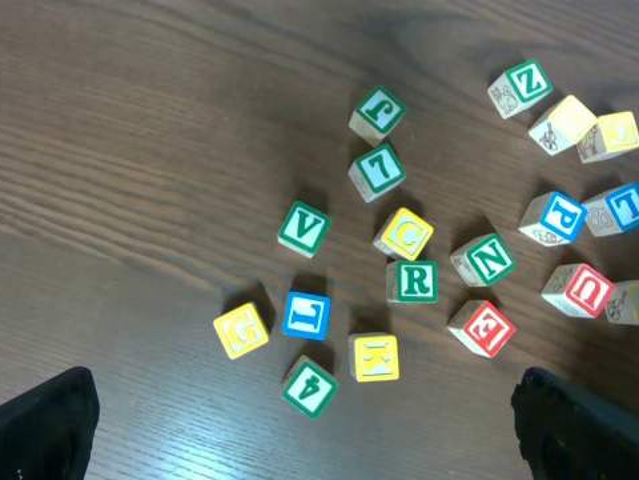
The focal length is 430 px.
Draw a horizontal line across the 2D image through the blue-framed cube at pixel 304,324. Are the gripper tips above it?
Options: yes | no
no
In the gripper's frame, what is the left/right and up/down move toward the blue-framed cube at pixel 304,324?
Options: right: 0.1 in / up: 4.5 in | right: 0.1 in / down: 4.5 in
right: 0.1 in / down: 4.5 in
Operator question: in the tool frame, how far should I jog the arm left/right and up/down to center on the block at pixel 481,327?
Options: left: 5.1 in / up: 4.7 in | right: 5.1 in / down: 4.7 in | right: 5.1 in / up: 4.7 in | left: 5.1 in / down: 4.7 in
right: 5.1 in / down: 4.7 in
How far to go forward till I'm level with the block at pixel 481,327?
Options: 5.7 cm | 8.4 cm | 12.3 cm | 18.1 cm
18.1 cm
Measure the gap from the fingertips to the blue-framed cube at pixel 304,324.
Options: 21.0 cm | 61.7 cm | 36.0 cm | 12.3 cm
21.0 cm
